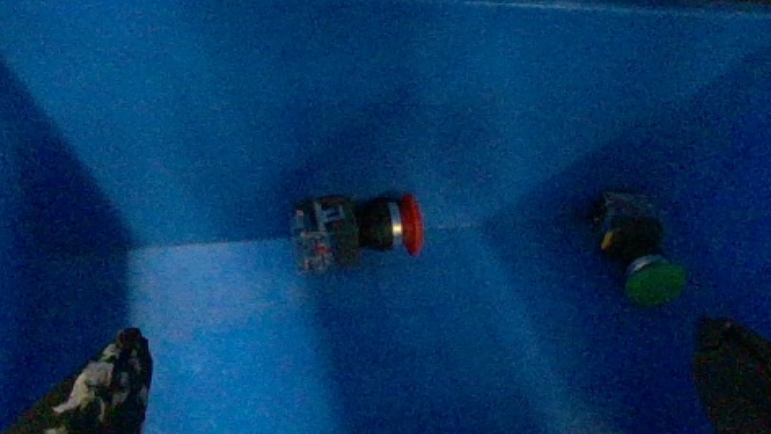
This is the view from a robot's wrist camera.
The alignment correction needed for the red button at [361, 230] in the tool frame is 1 centimetre left and 14 centimetres down.
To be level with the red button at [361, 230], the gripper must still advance 25 centimetres.
